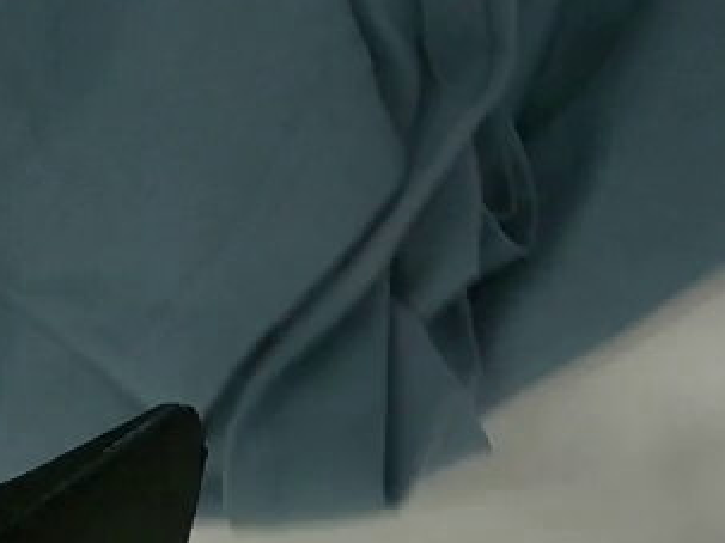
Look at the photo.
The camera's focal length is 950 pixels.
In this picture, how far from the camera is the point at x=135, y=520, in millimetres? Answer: 129 mm
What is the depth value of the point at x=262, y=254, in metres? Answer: 0.197 m
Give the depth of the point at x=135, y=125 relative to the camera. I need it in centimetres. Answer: 19.7 cm
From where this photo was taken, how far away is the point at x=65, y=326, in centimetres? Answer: 20.3 cm
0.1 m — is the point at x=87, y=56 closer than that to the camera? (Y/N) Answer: N
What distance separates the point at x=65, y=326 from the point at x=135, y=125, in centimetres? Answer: 4.4 cm
